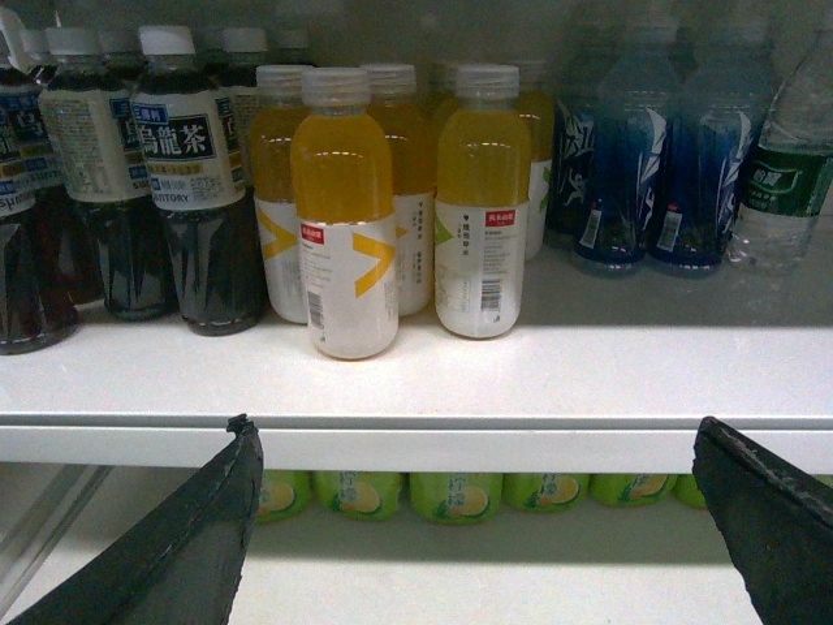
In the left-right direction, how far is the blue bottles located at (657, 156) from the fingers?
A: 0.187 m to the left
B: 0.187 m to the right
B
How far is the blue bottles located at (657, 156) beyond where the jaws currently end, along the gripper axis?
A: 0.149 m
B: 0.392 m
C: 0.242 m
B
